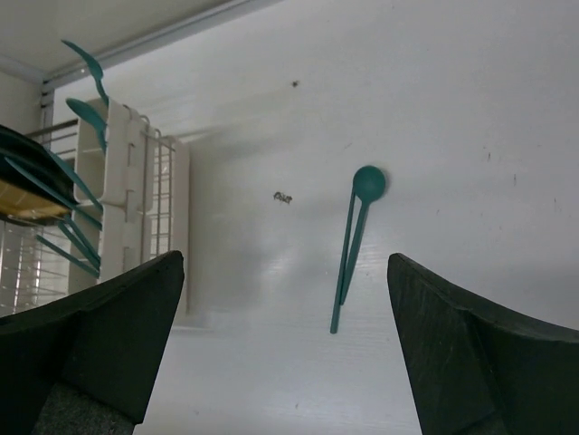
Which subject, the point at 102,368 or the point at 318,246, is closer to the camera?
the point at 102,368

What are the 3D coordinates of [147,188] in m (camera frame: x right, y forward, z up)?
(-0.201, 0.476, 0.036)

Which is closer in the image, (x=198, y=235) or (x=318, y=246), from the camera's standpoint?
(x=318, y=246)

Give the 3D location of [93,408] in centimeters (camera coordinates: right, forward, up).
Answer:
(-5.0, 8.5, -4.7)

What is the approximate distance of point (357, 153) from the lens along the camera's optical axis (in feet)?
1.53

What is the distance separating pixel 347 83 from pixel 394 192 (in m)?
0.17

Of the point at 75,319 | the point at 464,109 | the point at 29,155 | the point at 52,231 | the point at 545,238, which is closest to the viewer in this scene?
the point at 75,319

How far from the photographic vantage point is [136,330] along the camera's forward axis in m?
0.11

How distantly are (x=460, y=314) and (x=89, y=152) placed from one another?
0.45 meters

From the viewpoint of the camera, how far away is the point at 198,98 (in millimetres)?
592

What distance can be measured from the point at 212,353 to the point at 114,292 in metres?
0.47

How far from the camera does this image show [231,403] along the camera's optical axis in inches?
19.51

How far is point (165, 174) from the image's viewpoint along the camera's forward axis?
1.740 feet

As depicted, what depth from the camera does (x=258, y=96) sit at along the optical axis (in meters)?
0.54

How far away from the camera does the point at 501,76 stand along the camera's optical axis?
406 millimetres

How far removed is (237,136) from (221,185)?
80 mm

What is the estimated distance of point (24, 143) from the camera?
49.0cm
